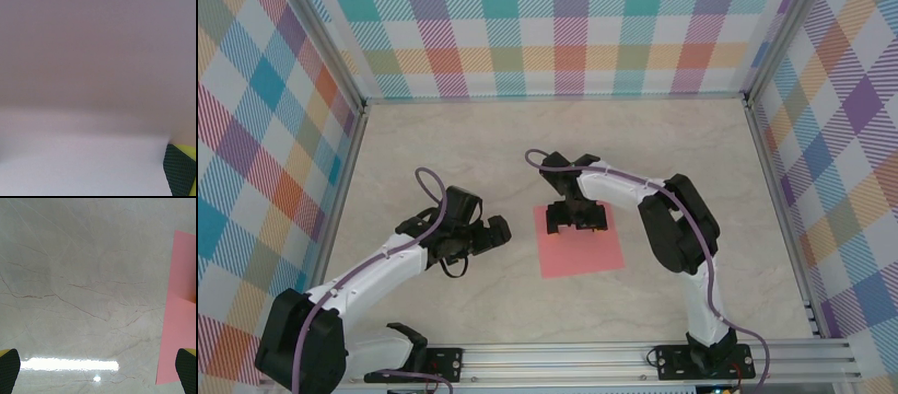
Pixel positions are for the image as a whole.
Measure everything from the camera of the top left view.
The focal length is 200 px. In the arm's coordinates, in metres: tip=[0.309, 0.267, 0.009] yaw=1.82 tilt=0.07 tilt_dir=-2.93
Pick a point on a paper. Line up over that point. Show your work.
Paper: at (75, 61)
Going straight down, the gripper lands at: (76, 155)
Error right in the picture ≈ 0.001 m
Error up in the picture ≈ 0.047 m
Picture right, in the arm's axes = (cos(yaw), sin(yaw)) = (cos(1.82), sin(1.82)) = (-0.247, 0.969)
Picture up, in the arm's axes = (-sin(yaw), cos(yaw)) = (-0.969, -0.247)
Move = error right × picture right + error up × picture up = 0.001 × (-0.247, 0.969) + 0.047 × (-0.969, -0.247) = (-0.046, -0.011) m
Goal = tip + move = (0.309, 0.267) + (-0.046, -0.011) = (0.263, 0.256) m
Length of the move = √((-0.046)² + (-0.011)²) = 0.047 m
Lined up to begin with (within 0.02 m)? 0.047 ≥ 0.02, so no
